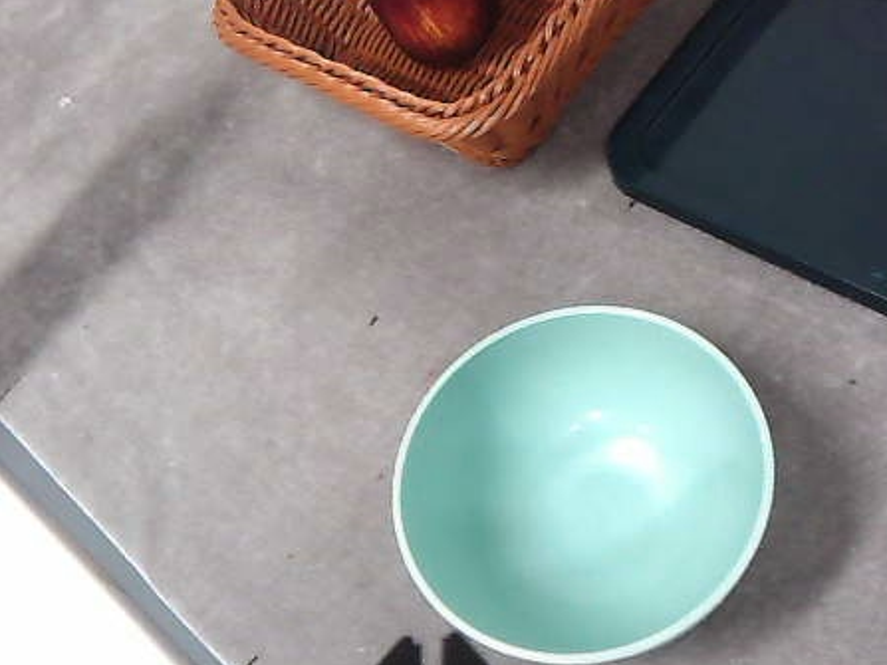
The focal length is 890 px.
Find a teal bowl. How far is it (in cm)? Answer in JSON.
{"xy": [584, 471], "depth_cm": 33.7}
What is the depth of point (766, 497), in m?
0.259
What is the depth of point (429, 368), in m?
0.383
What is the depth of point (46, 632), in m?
0.403
